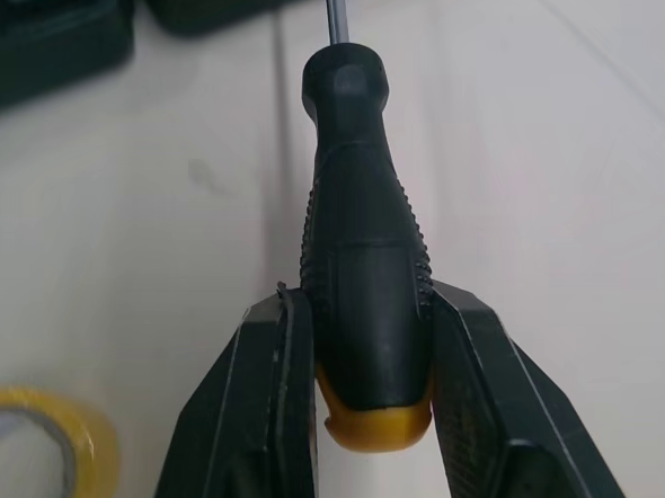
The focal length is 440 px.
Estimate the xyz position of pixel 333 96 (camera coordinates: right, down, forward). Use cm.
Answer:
(0.0, -3.4, 9.9)

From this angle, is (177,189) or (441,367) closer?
(441,367)

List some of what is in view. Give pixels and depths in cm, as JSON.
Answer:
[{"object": "screwdriver", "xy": [362, 225], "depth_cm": 8.5}]

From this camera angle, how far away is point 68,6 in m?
0.165

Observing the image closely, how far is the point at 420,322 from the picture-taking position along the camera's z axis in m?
0.080

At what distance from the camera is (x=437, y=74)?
19.5 centimetres

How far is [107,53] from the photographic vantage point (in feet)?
0.531

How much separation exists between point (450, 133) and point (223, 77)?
96 millimetres

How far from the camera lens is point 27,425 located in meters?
0.124

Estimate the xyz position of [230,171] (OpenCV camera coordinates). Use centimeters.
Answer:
(-3.9, -2.9, 16.8)

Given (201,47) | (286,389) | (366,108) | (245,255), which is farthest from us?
(201,47)

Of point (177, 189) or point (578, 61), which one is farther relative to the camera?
point (578, 61)

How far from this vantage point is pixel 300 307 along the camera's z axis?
0.262 ft

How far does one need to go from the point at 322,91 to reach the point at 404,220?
1.43 inches

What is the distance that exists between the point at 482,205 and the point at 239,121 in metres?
0.102

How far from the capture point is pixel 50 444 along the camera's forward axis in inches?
4.85

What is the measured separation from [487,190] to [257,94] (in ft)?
0.331

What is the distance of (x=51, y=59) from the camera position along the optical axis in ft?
0.520
